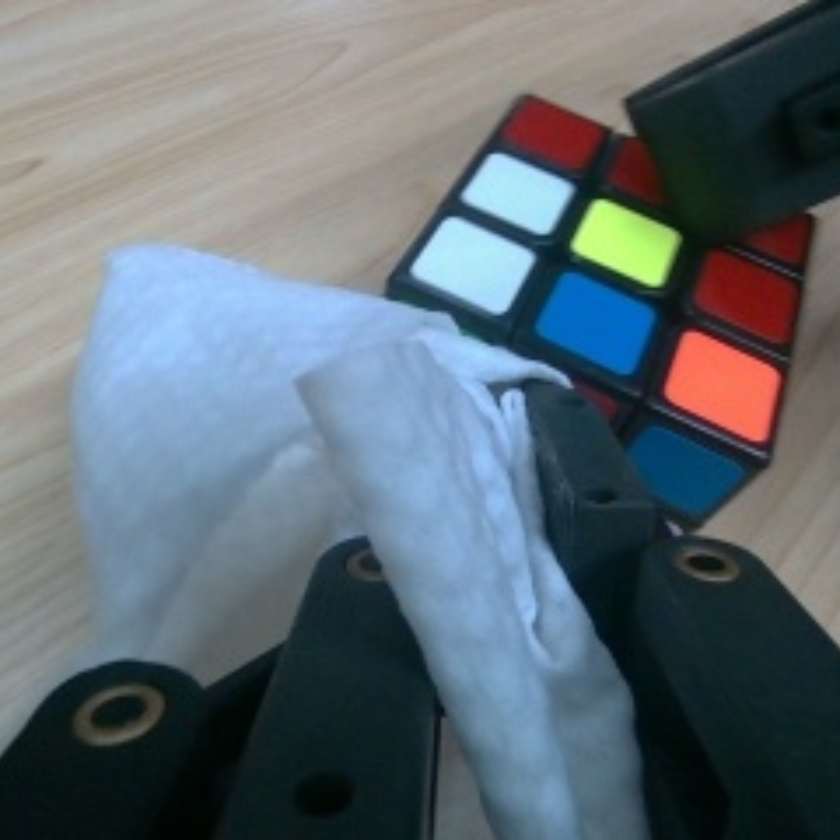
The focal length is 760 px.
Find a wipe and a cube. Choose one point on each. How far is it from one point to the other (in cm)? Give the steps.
Wipe: at (260, 421), depth ≈ 9.5 cm
Cube: at (614, 299), depth ≈ 11.0 cm
Gap in the image plane ≈ 5.1 cm
Depth gap = 11.0 − 9.5 = 1.5 cm
Total distance = √(gap in the image plane² + depth gap²) = √(5.1² + 1.5²) = 5.3 cm
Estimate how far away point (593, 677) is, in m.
0.07
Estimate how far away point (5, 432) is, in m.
0.14
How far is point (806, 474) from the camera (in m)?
0.17
